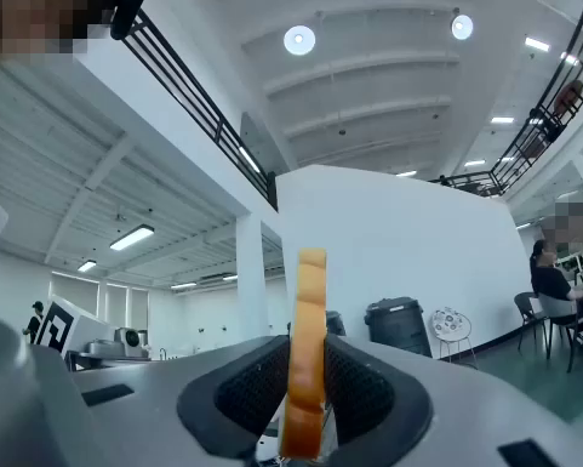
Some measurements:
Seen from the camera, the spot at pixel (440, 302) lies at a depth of 6 feet.
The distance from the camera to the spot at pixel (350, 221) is 9 feet.
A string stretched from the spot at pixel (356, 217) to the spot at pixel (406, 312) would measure 5 feet.
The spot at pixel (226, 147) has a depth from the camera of 8 feet.
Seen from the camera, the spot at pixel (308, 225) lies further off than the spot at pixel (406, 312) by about 5 feet.
